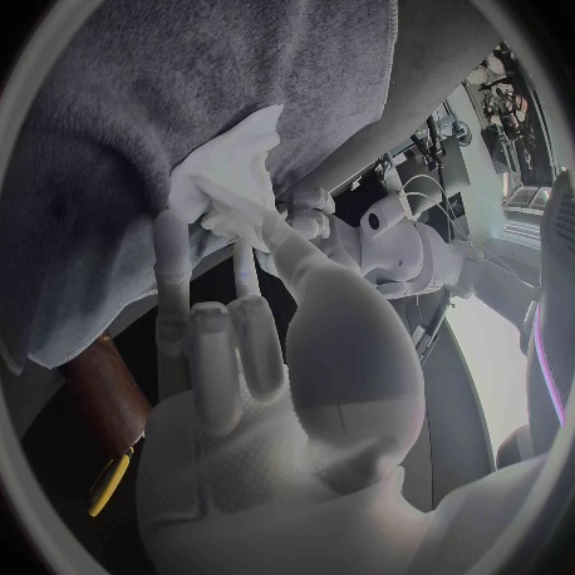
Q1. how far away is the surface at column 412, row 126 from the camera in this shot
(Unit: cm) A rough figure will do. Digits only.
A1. 26

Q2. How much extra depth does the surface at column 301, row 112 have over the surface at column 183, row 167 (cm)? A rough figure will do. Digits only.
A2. 2

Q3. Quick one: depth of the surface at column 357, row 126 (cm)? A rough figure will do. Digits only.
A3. 15

